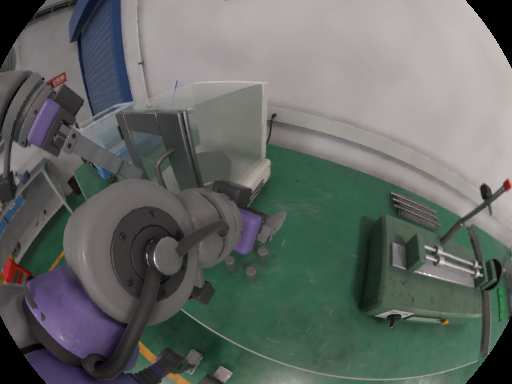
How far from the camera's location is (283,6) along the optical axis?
1.148ft

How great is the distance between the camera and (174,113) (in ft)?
0.603

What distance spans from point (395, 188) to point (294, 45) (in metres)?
0.685

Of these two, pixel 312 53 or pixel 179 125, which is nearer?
pixel 179 125

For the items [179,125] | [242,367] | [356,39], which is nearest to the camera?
[179,125]

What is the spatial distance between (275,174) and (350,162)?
351 millimetres

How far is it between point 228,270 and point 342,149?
62.1cm

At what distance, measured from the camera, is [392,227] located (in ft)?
1.055

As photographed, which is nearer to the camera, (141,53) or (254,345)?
(254,345)

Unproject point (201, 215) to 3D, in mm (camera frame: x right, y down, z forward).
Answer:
(-33, 14, 99)

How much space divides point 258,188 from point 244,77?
0.506 m

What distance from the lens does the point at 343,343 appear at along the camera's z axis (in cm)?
21.3

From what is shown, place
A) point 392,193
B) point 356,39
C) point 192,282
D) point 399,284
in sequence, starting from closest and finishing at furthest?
point 192,282
point 399,284
point 356,39
point 392,193

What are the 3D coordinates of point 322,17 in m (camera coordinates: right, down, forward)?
(0.227, -0.596, 0.332)

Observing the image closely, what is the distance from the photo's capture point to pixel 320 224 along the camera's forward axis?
43.6 cm

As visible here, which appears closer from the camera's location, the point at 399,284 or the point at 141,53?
the point at 399,284

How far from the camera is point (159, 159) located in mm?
213

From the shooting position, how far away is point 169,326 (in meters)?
0.783

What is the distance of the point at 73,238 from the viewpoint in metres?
0.036

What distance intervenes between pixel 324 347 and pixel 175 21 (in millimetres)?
1350

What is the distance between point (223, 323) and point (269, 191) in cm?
38.7

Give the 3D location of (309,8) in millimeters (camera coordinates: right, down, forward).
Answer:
(185, -636, 324)

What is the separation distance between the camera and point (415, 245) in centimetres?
23.1
